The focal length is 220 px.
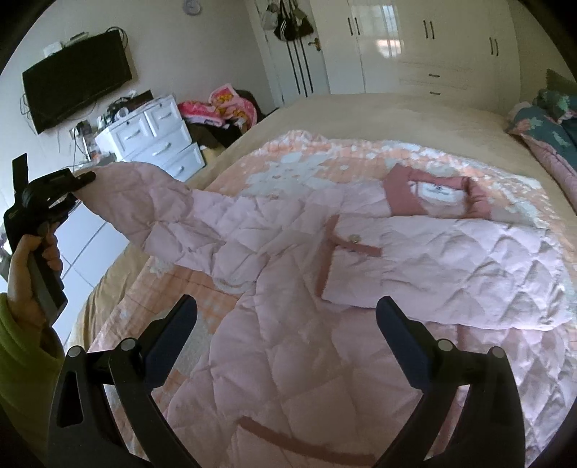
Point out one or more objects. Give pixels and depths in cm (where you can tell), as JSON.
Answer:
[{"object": "wall TV", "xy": [79, 79]}, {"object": "sleeve", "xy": [152, 205]}, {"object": "pale pink quilted jacket", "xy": [433, 259], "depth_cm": 23.2}, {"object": "beige bedsheet", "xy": [361, 108], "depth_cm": 94.3}, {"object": "peach checked blanket", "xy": [289, 166], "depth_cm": 57.6}]

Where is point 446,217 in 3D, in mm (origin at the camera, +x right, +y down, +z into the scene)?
(281, -34, 317)

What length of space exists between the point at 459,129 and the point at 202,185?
1.029 meters

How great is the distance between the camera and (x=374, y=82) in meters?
1.805

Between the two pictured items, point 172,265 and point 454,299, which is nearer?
point 454,299

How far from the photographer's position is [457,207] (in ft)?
1.075

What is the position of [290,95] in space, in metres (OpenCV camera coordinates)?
(0.044, -2.066, 2.777)

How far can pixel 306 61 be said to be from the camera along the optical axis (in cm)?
222.9

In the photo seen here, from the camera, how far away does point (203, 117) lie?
4.533 ft

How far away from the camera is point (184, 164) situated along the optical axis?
1326 mm

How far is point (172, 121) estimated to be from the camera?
3.866 ft

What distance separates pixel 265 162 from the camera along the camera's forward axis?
0.613 m

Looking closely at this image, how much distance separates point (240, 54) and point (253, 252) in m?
2.881

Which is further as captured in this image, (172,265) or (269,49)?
(269,49)

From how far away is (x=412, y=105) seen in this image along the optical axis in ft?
3.022

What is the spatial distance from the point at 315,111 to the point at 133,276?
1069 millimetres

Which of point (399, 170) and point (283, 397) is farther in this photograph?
point (399, 170)

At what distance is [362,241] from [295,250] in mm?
99
